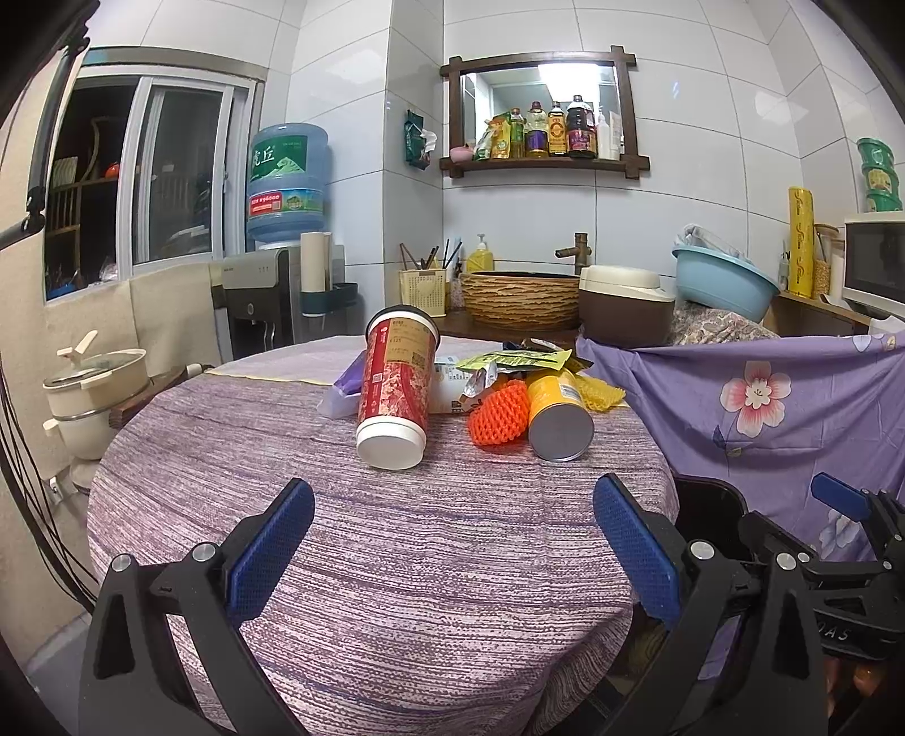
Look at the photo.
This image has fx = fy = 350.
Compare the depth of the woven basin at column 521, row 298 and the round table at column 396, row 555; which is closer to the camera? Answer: The round table is closest.
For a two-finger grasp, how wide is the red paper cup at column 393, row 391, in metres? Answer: That'd be about 0.066 metres.
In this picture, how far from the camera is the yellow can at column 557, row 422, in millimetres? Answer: Around 330 millimetres.
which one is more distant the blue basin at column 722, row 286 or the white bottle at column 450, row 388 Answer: It would be the blue basin.
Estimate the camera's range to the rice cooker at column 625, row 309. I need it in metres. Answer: The camera is 0.692 metres from the rice cooker at column 625, row 309.
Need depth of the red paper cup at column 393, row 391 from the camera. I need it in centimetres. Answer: The depth is 31.8 centimetres.
